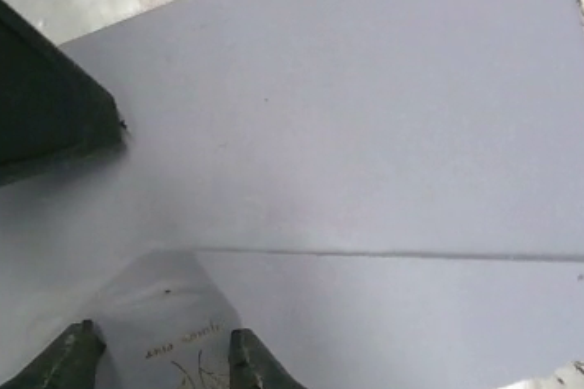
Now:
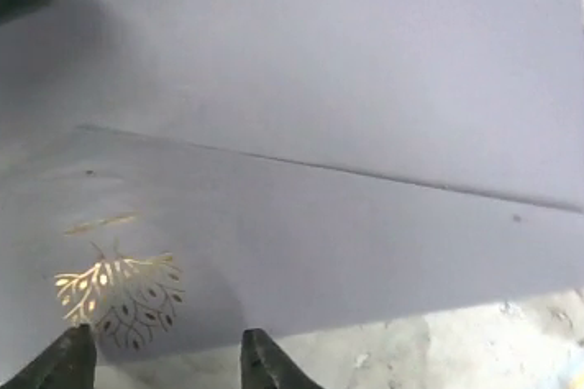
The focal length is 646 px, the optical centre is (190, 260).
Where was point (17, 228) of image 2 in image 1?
hidden
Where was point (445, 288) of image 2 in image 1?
out of view
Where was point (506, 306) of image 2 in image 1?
out of view
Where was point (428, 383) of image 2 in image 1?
out of view
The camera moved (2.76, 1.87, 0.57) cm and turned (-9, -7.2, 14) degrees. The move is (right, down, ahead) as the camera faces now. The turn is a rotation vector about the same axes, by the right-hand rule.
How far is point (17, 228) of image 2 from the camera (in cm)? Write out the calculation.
Same point in image 1: hidden, so can't triangulate
Estimated depth ≈ 15.7 cm
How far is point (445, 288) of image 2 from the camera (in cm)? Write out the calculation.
Same point in image 1: out of view, so can't triangulate
Estimated depth ≈ 15.2 cm
